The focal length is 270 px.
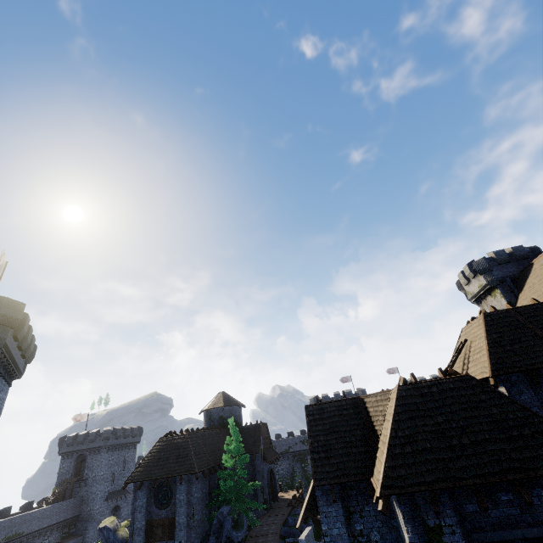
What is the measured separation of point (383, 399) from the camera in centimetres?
1348

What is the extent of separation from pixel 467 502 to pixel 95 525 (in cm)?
6467

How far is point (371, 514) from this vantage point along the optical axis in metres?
11.3

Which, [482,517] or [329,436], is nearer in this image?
[482,517]

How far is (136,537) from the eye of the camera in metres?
22.7

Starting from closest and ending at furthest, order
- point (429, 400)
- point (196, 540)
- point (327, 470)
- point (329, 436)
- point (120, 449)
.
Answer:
point (429, 400), point (327, 470), point (329, 436), point (196, 540), point (120, 449)

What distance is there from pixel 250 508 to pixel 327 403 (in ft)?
88.6

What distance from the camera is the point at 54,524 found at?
145 feet

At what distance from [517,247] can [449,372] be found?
108 ft

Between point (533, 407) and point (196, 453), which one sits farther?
point (196, 453)

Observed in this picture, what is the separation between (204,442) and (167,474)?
4929mm

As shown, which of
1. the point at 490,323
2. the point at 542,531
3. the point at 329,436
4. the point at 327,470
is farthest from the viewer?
the point at 490,323

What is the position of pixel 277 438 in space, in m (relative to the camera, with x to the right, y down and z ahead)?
(1.47, 38.47, 62.66)

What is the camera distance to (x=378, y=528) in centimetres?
1109

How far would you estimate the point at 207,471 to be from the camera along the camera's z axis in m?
26.3

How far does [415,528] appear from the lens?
28.6 ft

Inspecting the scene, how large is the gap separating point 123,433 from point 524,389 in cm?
6879

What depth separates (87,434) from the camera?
54844 millimetres

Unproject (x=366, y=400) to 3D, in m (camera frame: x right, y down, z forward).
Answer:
(4.99, 6.78, 14.33)

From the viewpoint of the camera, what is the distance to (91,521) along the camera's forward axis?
47.6 m

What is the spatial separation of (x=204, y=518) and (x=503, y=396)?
2629cm

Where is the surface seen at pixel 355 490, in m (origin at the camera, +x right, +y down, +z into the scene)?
(3.63, 9.54, 11.80)

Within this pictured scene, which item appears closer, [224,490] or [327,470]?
[327,470]
